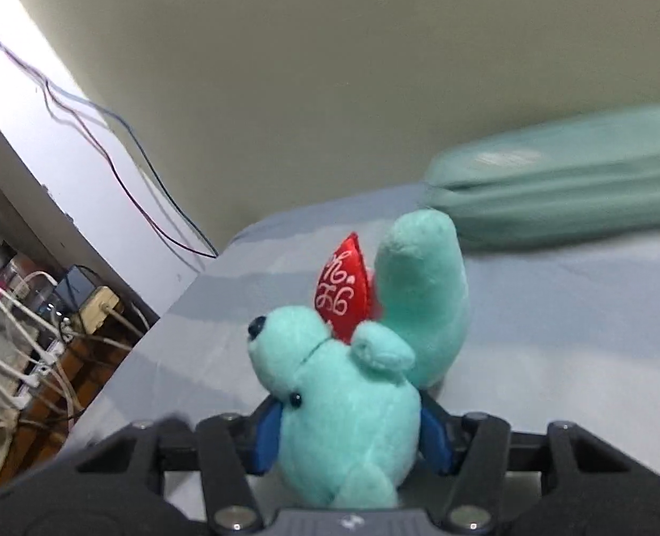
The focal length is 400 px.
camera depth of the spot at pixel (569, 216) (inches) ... 7.0
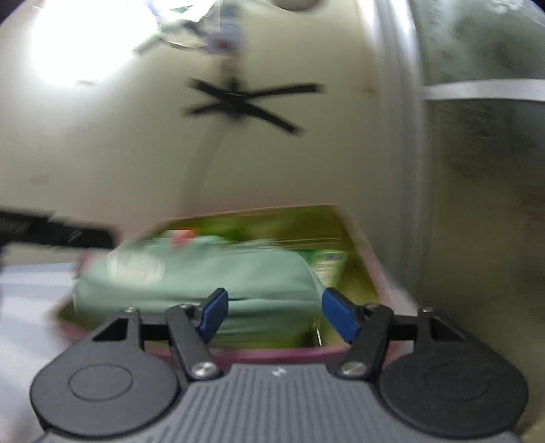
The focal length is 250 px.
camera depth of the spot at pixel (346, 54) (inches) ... 13.8
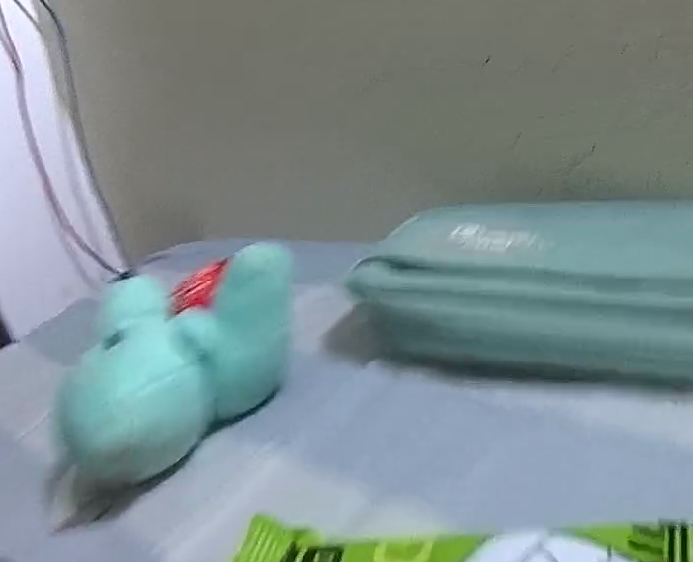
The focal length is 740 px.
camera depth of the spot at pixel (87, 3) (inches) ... 23.1
